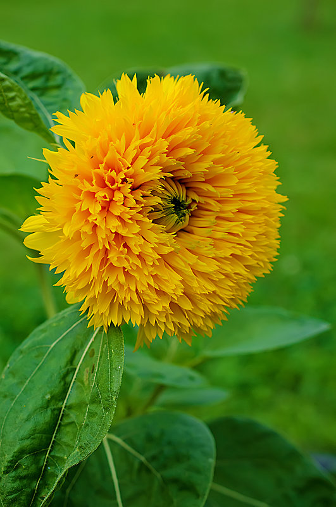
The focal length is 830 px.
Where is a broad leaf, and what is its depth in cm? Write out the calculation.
Pixel: (145, 465)
Opposite edges: (57, 492), (214, 446)
Apparent size = √((214 - 57)² + (492 - 446)²) = 164 px
Physical size ≈ 9.2 cm
Depth = focal length × physical size / apparent size = 830 × 9.2 / 164 = 46.6 cm
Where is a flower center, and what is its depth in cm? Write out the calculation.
Pixel: (172, 206)
Opposite edges: (171, 178), (173, 231)
Apparent size = √((173 - 171)² + (231 - 178)²) = 53 px
Physical size ≈ 2.5 cm
Depth = focal length × physical size / apparent size = 830 × 2.5 / 53 = 39.2 cm
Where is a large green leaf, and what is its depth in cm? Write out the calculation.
Pixel: (242, 335)
Opposite edges: (149, 352), (327, 323)
Apparent size = √((327 - 149)² + (352 - 323)²) = 180 px
Physical size ≈ 11.8 cm
Depth = focal length × physical size / apparent size = 830 × 11.8 / 180 = 54.4 cm
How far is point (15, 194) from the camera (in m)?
0.450
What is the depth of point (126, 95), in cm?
36.7
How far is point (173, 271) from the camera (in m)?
0.370
